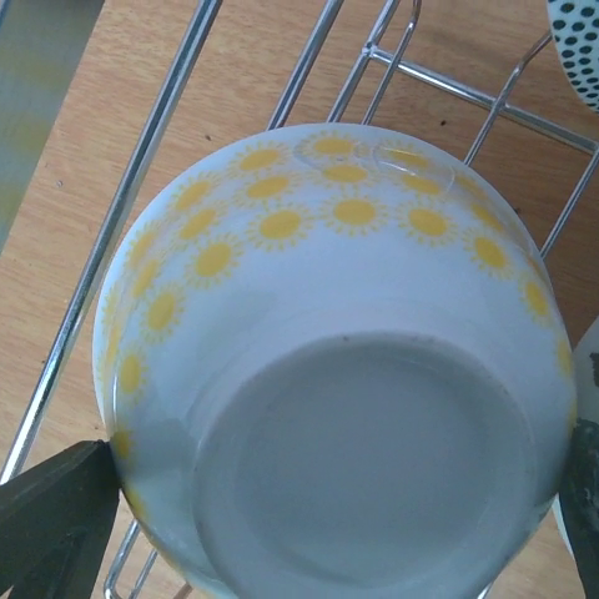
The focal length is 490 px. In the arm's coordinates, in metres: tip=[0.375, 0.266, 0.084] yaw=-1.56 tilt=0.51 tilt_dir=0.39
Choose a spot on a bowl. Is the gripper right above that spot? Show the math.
Bowl: pixel (338, 374)
Going straight down, the gripper lands at: (337, 469)
Gap right in the picture ≈ 0.006 m
Gap up in the picture ≈ 0.022 m
Picture right, in the arm's axes = (cos(yaw), sin(yaw)) = (cos(-1.56), sin(-1.56)) = (0.011, -1.000)
Picture up, in the arm's axes = (-sin(yaw), cos(yaw)) = (1.000, 0.011)
Move = gap right × picture right + gap up × picture up = 0.006 × (0.011, -1.000) + 0.022 × (1.000, 0.011) = (0.022, -0.006) m
Goal = tip + move = (0.375, 0.266) + (0.022, -0.006) = (0.397, 0.260) m
Length of the move = √(0.022² + (-0.006)²) = 0.023 m
Lined up (within 0.02 m)? 0.023 ≥ 0.02, so no
